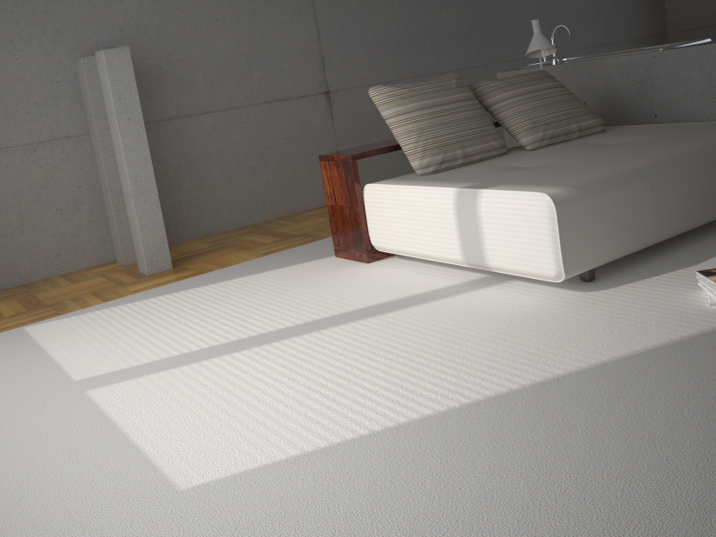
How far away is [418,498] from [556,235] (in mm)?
1750

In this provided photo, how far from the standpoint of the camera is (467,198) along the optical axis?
13.3 ft

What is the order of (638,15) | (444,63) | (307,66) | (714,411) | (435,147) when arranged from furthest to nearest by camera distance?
(638,15), (444,63), (307,66), (435,147), (714,411)

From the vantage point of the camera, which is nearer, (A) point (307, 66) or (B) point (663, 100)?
(B) point (663, 100)

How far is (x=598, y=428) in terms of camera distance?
2473 mm

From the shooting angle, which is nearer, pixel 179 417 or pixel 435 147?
pixel 179 417

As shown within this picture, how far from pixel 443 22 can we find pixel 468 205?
4667 mm

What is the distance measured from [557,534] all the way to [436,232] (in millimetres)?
2481

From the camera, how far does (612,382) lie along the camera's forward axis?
2771 mm

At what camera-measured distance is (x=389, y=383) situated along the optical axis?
10.0 feet

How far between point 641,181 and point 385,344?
5.19 ft

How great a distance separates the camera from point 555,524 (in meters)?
2.04

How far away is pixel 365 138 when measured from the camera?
7699mm

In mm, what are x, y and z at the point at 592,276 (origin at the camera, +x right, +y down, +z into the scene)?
(1176, 37, 3885)

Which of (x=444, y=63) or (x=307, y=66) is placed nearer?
(x=307, y=66)

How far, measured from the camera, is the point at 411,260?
4.88 meters

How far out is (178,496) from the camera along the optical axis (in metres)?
2.47

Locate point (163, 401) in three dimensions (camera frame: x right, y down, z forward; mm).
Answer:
(-811, 552, 3240)

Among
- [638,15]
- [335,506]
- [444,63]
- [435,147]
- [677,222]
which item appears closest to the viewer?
[335,506]

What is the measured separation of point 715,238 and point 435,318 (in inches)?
68.9

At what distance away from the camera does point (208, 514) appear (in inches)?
92.2

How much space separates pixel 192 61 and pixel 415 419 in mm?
4811

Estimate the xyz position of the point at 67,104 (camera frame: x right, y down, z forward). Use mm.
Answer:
(-2364, -1334, 6056)
